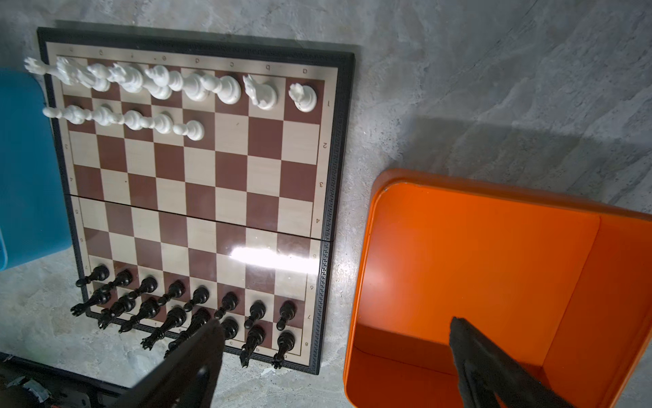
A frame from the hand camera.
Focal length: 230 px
Input: Must the jaws be moved left so they line up with the board near (170, 200)? Yes or no?
Output: Yes.
Input: Is the black pawn near (100, 271) at a distance of less than 24 inches from the tips of the gripper fingers? Yes or no?
Output: Yes.
Input: Could you tell me the side and height adjustment to line the gripper up with the black chessman near (256, 333), in inches? Answer in a sentence.
Output: Translate 3.1 inches left and 5.2 inches down.
Input: What's the distance to the orange tray near (535, 264) from the camera position, in inches? Tell me briefly.
Output: Maybe 7.8 inches.
Input: left or right for the orange tray near (535, 264)
Tell me briefly.
Output: right
